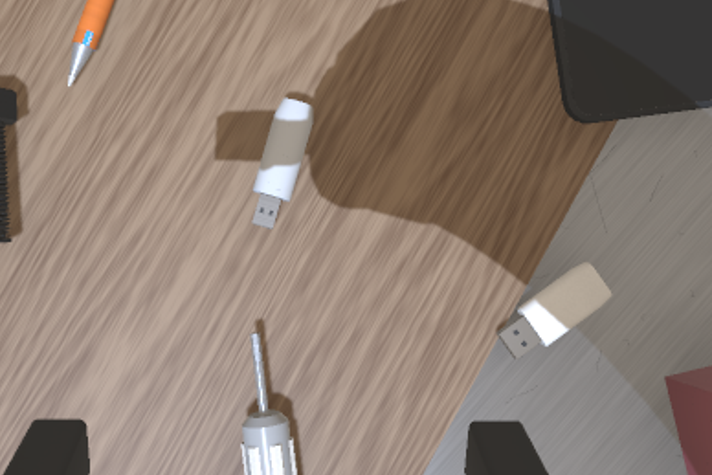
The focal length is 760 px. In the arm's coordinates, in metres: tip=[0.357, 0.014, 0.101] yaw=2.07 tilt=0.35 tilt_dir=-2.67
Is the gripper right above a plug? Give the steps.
Plug: at (281, 158)
Spot straight below the gripper: (275, 334)
Gap right in the picture ≈ 0.002 m
Gap up in the picture ≈ 0.066 m
Picture right, in the arm's axes = (cos(yaw), sin(yaw)) = (cos(2.07), sin(2.07)) = (-0.479, 0.878)
Picture up, in the arm's axes = (-sin(yaw), cos(yaw)) = (-0.878, -0.479)
Move = gap right * picture right + gap up * picture up = 0.002 * (-0.479, 0.878) + 0.066 * (-0.878, -0.479) = (-0.059, -0.030) m
Goal = tip + move = (0.357, 0.014) + (-0.059, -0.030) = (0.298, -0.016) m
Length of the move = sqrt((-0.059)^2 + (-0.030)^2) = 0.066 m
Lined up (within 0.02 m)? 0.066 >= 0.02, so no
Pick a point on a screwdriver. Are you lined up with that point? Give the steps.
Screwdriver: at (270, 472)
Spot straight below the gripper: (275, 334)
Gap right in the picture ≈ -0.001 m
Gap up in the picture ≈ -0.048 m
Picture right, in the arm's axes = (cos(yaw), sin(yaw)) = (cos(2.07), sin(2.07)) = (-0.479, 0.878)
Picture up, in the arm's axes = (-sin(yaw), cos(yaw)) = (-0.878, -0.479)
Move = gap right * picture right + gap up * picture up = -0.001 * (-0.479, 0.878) + (-0.048) * (-0.878, -0.479) = (0.043, 0.022) m
Goal = tip + move = (0.357, 0.014) + (0.043, 0.022) = (0.400, 0.036) m
Length of the move = sqrt(0.043^2 + 0.022^2) = 0.048 m
Lined up (within 0.02 m)? 0.048 >= 0.02, so no
